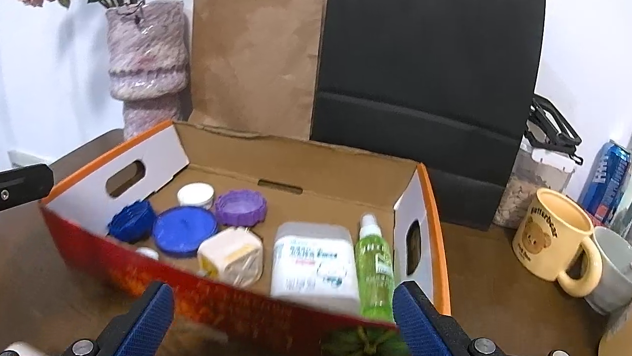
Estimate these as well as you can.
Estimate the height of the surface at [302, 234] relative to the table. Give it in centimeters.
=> 4.7 cm.
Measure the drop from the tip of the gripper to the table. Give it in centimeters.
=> 9.8 cm.
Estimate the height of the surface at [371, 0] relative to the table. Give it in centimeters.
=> 23.6 cm.
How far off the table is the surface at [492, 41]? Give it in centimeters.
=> 22.4 cm.
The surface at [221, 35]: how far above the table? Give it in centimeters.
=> 18.1 cm.
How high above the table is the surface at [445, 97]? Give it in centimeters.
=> 14.7 cm.
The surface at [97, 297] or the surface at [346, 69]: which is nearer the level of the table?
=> The surface at [97, 297].
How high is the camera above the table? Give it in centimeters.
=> 19.7 cm.
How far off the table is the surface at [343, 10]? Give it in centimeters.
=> 22.1 cm.
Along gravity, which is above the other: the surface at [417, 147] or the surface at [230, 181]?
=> The surface at [417, 147].
